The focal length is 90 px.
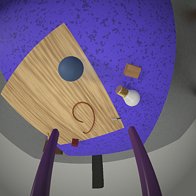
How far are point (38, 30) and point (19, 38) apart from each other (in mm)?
63

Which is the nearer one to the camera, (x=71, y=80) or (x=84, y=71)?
(x=71, y=80)

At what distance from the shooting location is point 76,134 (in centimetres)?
38.8

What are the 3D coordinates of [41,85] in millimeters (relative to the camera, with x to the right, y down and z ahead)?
(-167, -37, 231)

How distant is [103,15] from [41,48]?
16.6 centimetres

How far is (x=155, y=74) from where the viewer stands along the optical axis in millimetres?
238

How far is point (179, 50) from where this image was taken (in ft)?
3.005

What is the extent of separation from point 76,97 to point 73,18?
0.215 metres

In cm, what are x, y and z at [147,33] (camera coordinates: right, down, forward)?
(13.1, -16.1, 16.7)

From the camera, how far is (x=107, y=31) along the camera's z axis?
167mm

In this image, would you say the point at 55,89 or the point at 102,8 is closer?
the point at 102,8

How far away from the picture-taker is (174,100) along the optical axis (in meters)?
1.543

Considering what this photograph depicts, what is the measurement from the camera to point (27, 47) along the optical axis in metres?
0.159

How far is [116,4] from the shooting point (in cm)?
12.5

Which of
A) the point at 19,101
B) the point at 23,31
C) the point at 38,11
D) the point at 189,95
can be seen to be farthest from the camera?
the point at 189,95

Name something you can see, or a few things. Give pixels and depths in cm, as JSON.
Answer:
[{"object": "bolt", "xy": [116, 118], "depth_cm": 32.8}, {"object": "bulb", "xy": [128, 95], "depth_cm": 23.1}, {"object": "block", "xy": [132, 70], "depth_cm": 21.1}, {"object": "ball", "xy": [70, 68], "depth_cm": 16.0}]

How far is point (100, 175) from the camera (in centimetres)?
123.6

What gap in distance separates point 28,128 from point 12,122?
0.582m
